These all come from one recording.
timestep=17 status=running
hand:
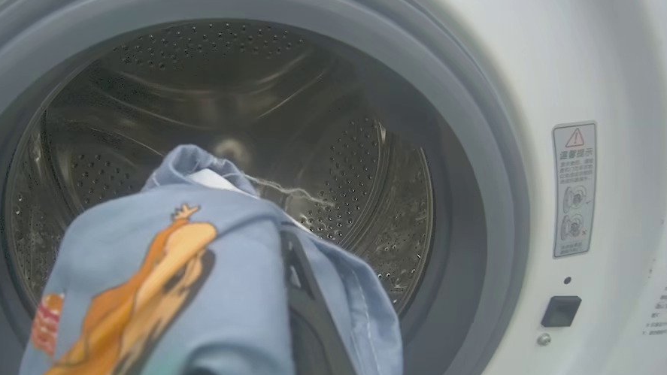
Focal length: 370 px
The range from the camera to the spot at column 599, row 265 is 24.8 centimetres.
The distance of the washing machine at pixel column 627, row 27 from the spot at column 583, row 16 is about 2.1 centimetres.
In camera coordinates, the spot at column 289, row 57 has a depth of 46.0 centimetres.
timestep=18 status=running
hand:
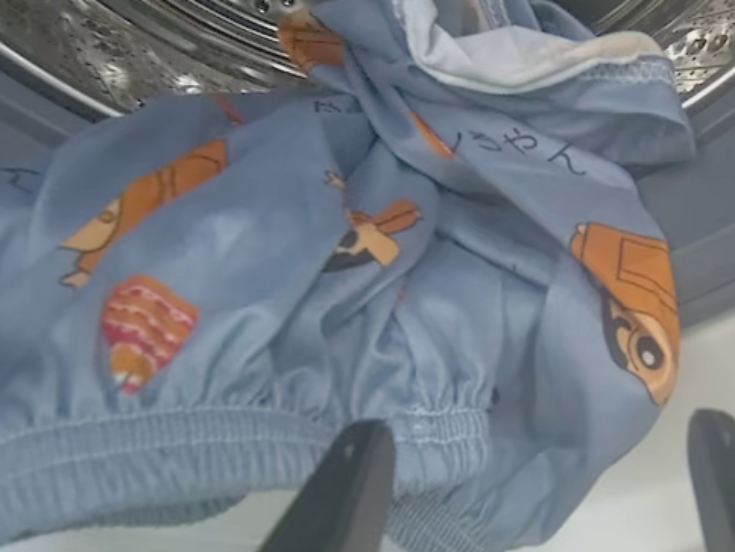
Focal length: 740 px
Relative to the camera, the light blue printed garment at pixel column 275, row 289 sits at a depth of 15.7 centimetres.
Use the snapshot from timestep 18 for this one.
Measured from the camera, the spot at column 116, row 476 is 14.3 centimetres away.
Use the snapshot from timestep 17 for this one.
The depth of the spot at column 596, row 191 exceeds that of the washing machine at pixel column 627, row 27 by 4.2 centimetres.
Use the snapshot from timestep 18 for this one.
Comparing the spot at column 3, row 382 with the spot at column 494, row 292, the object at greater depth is the spot at column 494, row 292.
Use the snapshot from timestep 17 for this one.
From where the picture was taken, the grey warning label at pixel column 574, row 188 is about 22.6 centimetres away.
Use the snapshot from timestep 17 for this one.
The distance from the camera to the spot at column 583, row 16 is 18.8 centimetres.
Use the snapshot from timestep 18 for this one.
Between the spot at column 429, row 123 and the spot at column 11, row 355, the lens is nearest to the spot at column 11, row 355.
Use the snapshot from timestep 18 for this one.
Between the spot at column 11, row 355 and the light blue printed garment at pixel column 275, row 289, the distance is 4.7 centimetres.
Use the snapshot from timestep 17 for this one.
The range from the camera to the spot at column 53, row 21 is 13.1 centimetres.
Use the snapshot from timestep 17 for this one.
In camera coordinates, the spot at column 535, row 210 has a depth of 22.5 centimetres.
